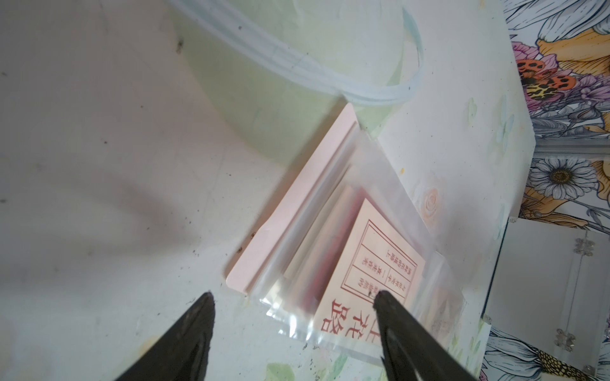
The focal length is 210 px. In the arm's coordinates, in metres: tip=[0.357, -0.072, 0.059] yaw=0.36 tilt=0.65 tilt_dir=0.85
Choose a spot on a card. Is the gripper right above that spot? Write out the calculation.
Card: at (380, 264)
Where the gripper would land: (254, 256)
Gap right in the picture ≈ 0.120 m
Gap up in the picture ≈ -0.038 m
Picture right, in the arm's axes = (cos(yaw), sin(yaw)) = (cos(0.36), sin(0.36)) = (0.936, 0.352)
Picture up, in the arm's axes = (-sin(yaw), cos(yaw)) = (-0.352, 0.936)
Move = gap right * picture right + gap up * picture up = 0.120 * (0.936, 0.352) + (-0.038) * (-0.352, 0.936) = (0.126, 0.007) m
Target = tip + move = (0.357, -0.072) + (0.126, 0.007) = (0.483, -0.065) m
Length of the move = sqrt(0.126^2 + 0.007^2) = 0.126 m
Lined up (within 0.02 m)? 0.126 >= 0.02, so no
